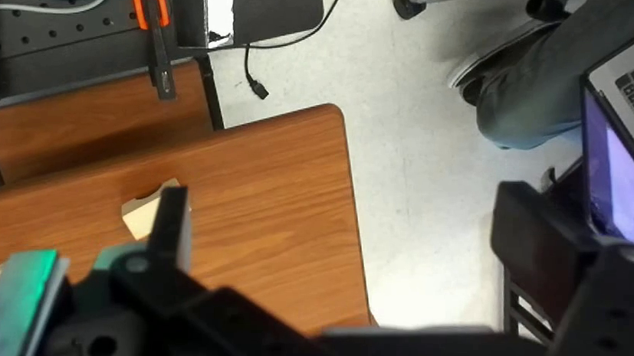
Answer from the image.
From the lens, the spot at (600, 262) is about 125 mm away.
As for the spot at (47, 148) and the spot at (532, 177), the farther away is the spot at (532, 177).
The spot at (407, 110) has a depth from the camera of 1475 mm.
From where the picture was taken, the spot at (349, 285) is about 665 mm away.
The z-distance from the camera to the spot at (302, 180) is 596 mm.
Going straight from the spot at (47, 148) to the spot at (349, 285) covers 560 mm.
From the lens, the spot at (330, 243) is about 635 mm away.
